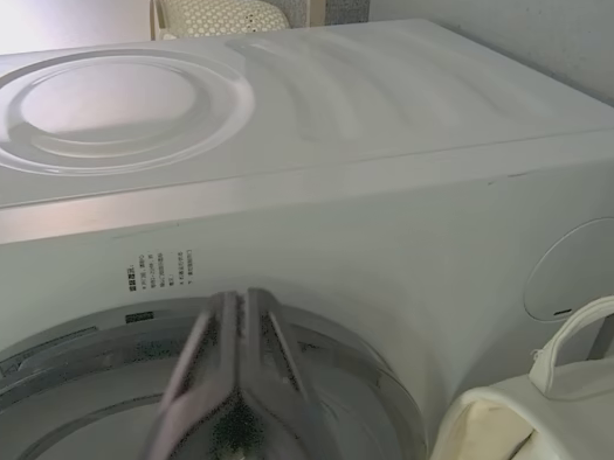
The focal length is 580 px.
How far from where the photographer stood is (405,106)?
0.577m

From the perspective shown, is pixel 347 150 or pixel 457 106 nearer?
pixel 347 150

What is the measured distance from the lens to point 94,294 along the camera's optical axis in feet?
1.338

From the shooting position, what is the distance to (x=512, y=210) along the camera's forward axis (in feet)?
1.629

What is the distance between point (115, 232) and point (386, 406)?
0.285 metres

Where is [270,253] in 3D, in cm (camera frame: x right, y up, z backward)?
(-2.9, -1.8, -43.8)

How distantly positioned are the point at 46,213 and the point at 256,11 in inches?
31.65

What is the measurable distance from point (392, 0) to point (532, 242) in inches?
25.01

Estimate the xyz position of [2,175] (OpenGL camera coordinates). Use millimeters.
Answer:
(-234, 42, -419)

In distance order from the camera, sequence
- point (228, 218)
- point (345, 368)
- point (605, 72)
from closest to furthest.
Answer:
1. point (228, 218)
2. point (345, 368)
3. point (605, 72)

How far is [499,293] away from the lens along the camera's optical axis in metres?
0.545

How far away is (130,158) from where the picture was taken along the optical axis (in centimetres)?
44.5

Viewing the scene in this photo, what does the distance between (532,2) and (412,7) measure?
27.7cm

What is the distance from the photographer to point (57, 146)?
0.452 meters

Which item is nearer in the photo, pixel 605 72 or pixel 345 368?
pixel 345 368

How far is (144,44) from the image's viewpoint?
2.264 feet

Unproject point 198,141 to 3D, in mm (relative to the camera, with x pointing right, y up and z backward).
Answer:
(-93, 74, -478)

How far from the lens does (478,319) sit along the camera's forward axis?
55.4 cm

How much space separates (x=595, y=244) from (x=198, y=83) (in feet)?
1.349

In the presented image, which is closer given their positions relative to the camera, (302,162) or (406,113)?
(302,162)

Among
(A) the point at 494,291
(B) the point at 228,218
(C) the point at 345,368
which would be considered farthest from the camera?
(A) the point at 494,291

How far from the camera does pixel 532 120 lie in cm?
55.9
